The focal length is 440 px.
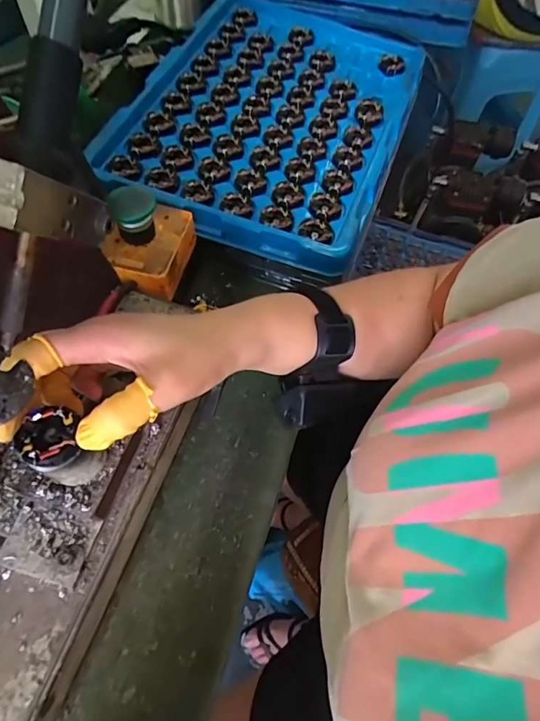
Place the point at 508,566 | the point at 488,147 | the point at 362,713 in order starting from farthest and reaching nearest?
the point at 488,147, the point at 362,713, the point at 508,566

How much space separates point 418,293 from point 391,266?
52.1 centimetres

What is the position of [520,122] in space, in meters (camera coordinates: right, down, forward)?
(0.865, -0.818, 1.499)

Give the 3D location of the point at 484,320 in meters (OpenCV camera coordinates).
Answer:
(0.126, -0.023, 0.253)

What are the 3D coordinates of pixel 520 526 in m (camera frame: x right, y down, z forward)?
(0.116, 0.077, 0.199)

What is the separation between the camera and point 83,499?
262 millimetres

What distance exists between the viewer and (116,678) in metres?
0.287

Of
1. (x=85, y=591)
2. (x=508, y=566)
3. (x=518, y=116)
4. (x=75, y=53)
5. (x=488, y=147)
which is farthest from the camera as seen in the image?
(x=518, y=116)

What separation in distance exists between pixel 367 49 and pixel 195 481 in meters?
0.569

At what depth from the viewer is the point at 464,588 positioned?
0.705 feet

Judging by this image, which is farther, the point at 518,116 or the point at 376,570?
the point at 518,116

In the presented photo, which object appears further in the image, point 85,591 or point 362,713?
point 85,591

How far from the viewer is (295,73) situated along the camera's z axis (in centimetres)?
53.4

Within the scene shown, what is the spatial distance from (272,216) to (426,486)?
28.4 cm

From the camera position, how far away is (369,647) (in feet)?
0.782

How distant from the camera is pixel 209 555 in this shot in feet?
1.063

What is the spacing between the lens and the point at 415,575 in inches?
9.40

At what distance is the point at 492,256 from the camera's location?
28.8 centimetres

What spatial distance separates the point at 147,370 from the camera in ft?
0.772

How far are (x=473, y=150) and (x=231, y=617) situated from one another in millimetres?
968

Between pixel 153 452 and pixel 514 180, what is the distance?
0.861 m

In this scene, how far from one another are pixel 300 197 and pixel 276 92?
6.89 inches

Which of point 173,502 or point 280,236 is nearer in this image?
point 173,502
